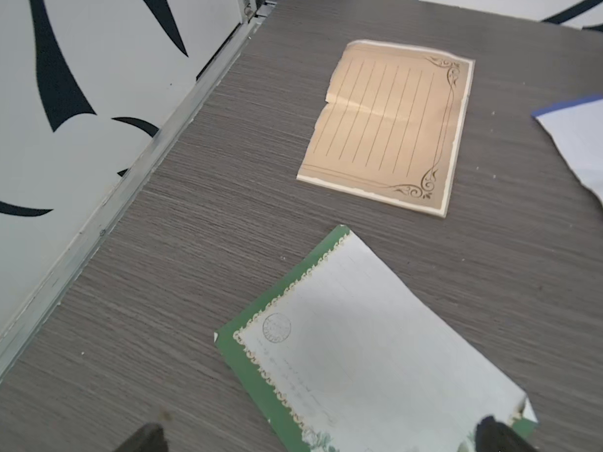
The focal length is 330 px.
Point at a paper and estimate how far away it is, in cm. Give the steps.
Location: (382, 151)
Endpoints: (326, 104), (459, 138)
Apparent span = sqrt((459 - 326)**2 + (138 - 104)**2) = 137 px
Actual span ~ 12.8 cm
Distance = focal length * actual span / apparent span = 330 * 12.8 / 137 = 30.8 cm
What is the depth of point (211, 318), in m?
0.230
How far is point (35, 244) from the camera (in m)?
0.291
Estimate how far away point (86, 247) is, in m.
0.289
